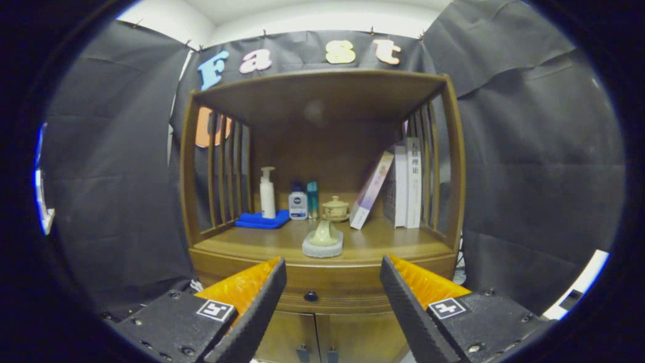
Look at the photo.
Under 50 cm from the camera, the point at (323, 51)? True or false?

False.

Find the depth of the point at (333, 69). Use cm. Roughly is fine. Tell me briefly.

Estimated at 33 cm.

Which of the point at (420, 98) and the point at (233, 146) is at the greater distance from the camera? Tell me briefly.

The point at (233, 146), I'd say.

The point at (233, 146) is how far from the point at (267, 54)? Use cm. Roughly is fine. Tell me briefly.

About 106 cm.

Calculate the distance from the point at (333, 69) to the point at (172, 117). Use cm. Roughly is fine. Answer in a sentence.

My estimate is 133 cm.

